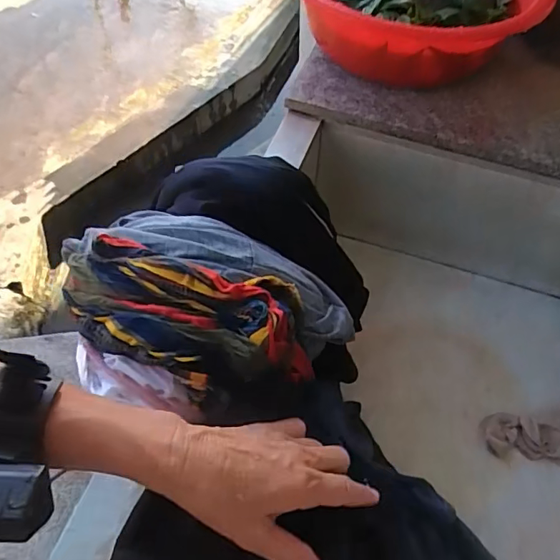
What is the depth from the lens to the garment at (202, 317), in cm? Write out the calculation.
Edge pixels: (63, 298), (311, 364)
True span across the line of sight ~ 21.0 cm
Apparent span = sqrt((311 - 63)**2 + (364 - 298)**2) = 257 px
Focal length ~ 500 px
Depth = focal length * true span / apparent span = 500 * 21.0 / 257 = 40.9 cm
